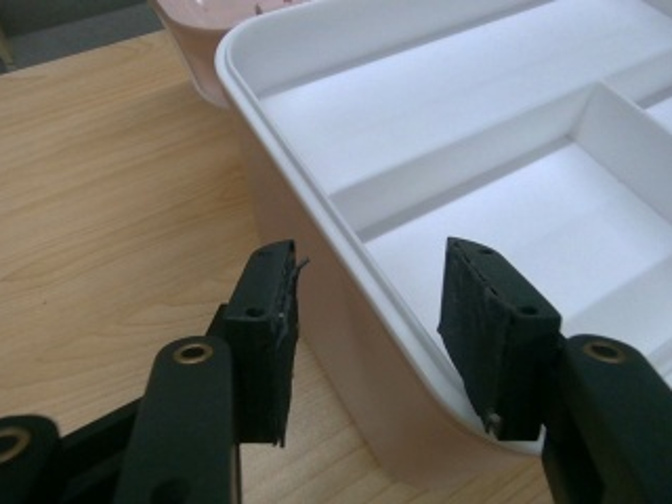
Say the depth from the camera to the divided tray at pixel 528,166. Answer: Roughly 0.163 m.
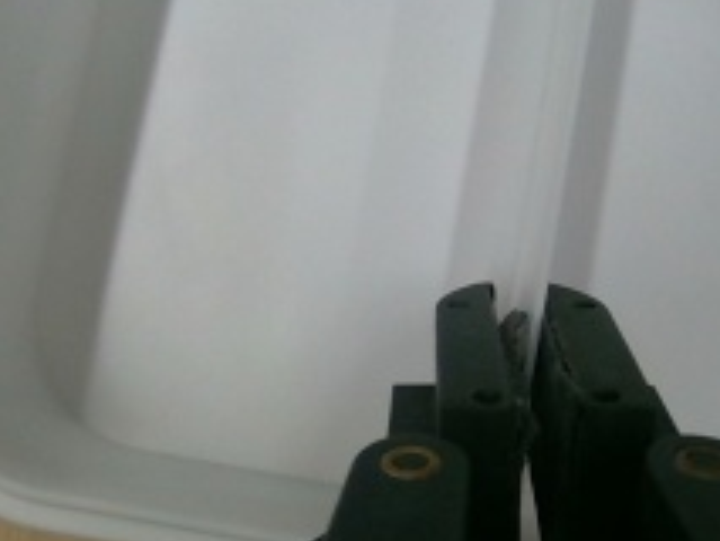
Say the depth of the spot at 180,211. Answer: Roughly 0.191 m.
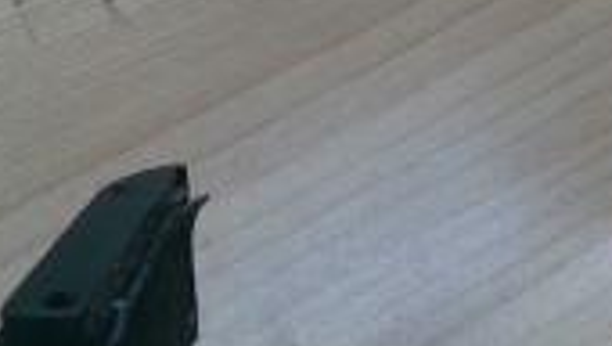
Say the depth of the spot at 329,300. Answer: Roughly 0.167 m.
